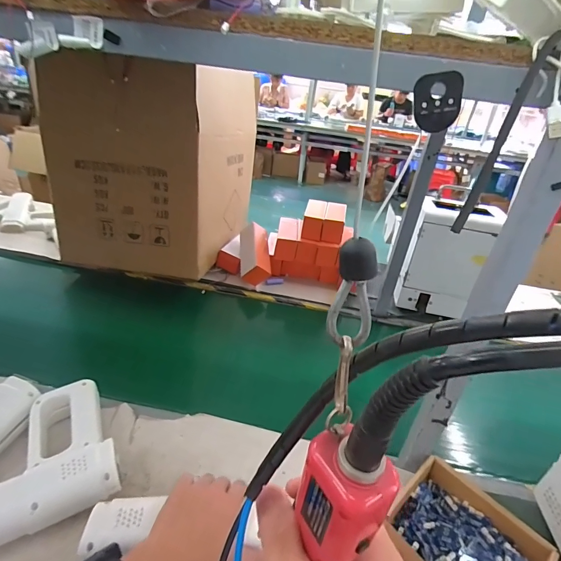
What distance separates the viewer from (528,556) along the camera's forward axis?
457 millimetres

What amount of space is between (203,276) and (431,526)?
0.706m

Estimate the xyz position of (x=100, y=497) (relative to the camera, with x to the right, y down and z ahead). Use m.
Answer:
(-0.226, 0.273, 0.460)

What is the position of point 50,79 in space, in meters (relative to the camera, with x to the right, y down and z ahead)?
(-0.498, -0.436, 0.792)

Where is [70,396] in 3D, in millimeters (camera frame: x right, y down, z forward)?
(-325, 179, 565)

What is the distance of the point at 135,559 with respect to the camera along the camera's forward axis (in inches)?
14.10

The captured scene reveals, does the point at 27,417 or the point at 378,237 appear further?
the point at 378,237

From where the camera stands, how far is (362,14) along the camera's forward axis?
371 mm

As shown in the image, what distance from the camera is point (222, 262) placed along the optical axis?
1053 millimetres

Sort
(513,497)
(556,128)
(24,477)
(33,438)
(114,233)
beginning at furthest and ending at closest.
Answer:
1. (114,233)
2. (513,497)
3. (33,438)
4. (24,477)
5. (556,128)

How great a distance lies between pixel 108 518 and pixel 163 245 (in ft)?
2.045

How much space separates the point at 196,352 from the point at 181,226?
35.4 cm

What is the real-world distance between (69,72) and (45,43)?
18.61 inches

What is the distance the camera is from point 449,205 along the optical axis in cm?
97.4

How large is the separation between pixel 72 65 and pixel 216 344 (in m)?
0.744

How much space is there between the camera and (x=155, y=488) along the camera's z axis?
50.7 centimetres

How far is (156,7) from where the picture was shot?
0.335m

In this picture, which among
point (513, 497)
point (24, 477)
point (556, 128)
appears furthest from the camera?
point (513, 497)

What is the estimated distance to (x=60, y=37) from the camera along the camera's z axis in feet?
1.239

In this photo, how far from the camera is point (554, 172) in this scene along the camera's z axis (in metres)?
0.341

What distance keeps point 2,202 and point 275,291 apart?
1.215m

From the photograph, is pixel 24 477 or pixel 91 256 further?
pixel 91 256

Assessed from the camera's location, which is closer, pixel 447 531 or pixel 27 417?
pixel 447 531
